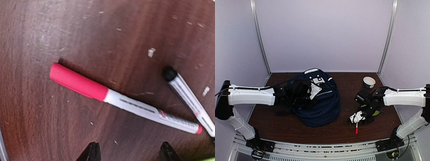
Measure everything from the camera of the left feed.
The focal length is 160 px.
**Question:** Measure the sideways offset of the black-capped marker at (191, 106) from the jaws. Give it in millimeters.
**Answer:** Something like 51 mm right.

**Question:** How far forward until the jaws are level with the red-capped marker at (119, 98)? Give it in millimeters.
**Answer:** Approx. 30 mm.

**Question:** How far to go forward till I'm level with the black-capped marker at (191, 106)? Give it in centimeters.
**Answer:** Still 3.4 cm.

